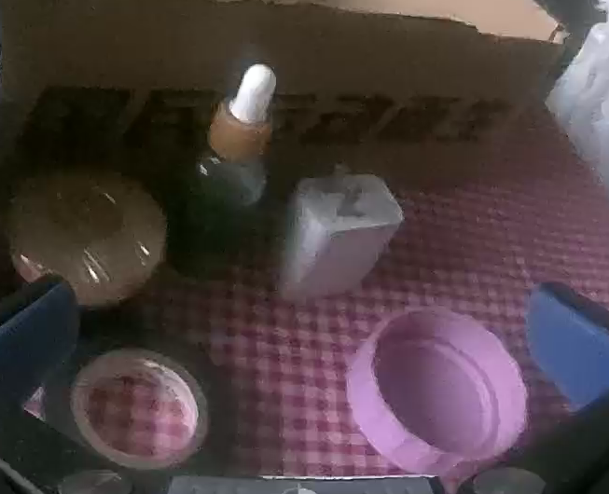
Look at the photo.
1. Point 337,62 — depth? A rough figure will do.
It's roughly 26 centimeters from the lens.
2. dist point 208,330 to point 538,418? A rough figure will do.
Around 15 centimeters.
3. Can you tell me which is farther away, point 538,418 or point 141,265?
Probably point 538,418.
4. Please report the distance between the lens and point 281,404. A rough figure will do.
Depth: 26 centimeters.
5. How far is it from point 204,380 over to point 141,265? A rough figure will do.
It's about 5 centimeters.
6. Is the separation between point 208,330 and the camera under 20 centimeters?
nope
